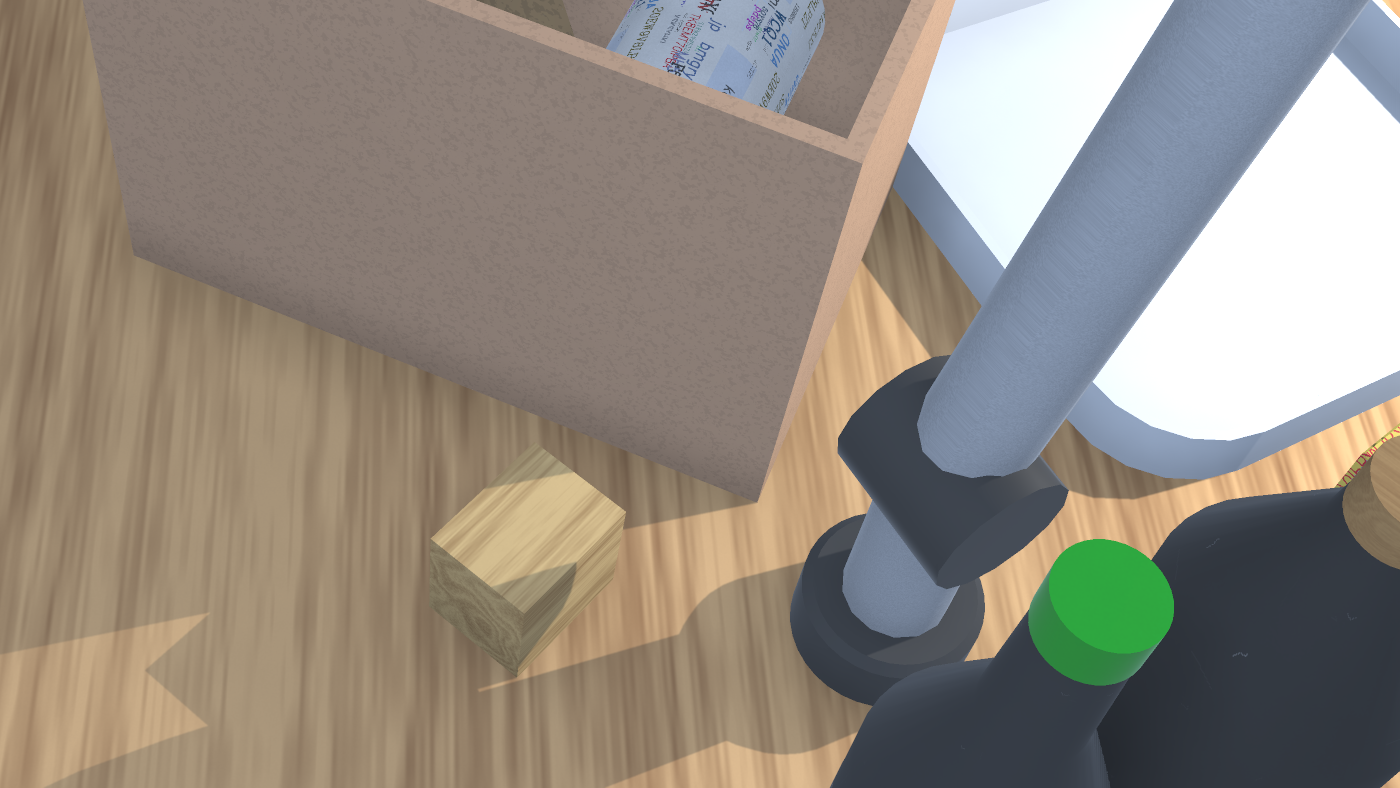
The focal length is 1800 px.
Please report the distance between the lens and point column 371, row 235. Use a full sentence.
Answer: From where the picture was taken, point column 371, row 235 is about 72.7 centimetres away.
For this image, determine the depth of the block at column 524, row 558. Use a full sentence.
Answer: In this image, the depth of the block at column 524, row 558 is roughly 68.2 centimetres.
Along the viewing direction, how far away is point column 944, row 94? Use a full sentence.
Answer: From the lens, point column 944, row 94 is about 92.5 centimetres away.
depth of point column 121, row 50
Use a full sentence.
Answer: Relative to the camera, point column 121, row 50 sits at a depth of 69.3 centimetres.
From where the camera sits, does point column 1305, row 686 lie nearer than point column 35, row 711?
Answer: Yes.
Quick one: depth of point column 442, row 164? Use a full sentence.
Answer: The camera depth at point column 442, row 164 is 67.5 centimetres.
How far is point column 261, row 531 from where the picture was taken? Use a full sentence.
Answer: The distance between the camera and point column 261, row 531 comes out to 73.6 centimetres.
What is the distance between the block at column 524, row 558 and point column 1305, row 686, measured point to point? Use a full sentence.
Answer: The segment joining the block at column 524, row 558 and point column 1305, row 686 has a length of 31.2 centimetres.
